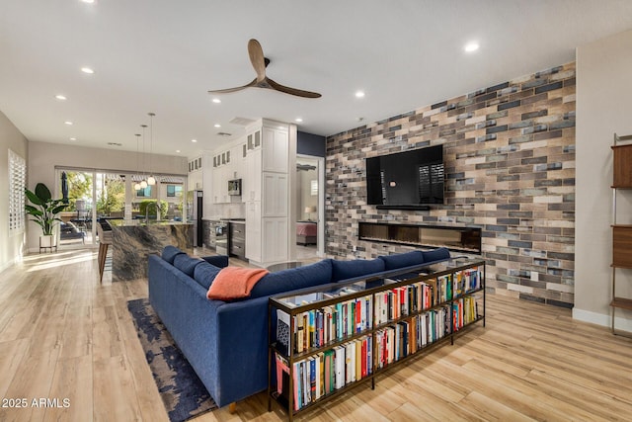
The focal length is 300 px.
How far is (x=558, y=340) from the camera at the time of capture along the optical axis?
2.71 m

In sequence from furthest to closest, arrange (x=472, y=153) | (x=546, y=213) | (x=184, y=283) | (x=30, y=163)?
(x=30, y=163) → (x=472, y=153) → (x=546, y=213) → (x=184, y=283)

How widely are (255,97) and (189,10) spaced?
6.68 ft

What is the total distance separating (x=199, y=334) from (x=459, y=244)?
4049mm

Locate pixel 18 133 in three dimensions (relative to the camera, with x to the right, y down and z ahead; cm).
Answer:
(-665, -172, 661)

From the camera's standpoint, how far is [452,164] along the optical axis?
467cm

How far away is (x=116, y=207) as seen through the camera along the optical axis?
8.92 meters

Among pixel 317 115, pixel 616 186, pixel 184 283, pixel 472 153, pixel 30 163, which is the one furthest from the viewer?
pixel 30 163

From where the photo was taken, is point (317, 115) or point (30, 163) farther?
point (30, 163)

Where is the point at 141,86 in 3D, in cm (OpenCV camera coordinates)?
(-244, -174, 415)

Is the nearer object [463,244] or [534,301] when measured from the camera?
[534,301]

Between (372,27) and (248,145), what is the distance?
391 cm

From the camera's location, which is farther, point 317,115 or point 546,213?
point 317,115

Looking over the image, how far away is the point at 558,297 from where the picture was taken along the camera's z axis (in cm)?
358

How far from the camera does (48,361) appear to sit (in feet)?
7.48

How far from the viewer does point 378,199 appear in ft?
18.7

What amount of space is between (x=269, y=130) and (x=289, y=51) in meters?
2.65

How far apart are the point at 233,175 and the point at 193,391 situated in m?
5.92

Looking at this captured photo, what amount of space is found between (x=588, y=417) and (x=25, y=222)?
10364 millimetres

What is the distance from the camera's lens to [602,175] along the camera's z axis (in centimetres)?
301

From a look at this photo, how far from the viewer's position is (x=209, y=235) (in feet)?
27.1

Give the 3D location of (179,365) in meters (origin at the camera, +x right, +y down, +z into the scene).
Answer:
(-1.04, 1.17, 2.25)

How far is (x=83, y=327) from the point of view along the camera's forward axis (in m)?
2.92
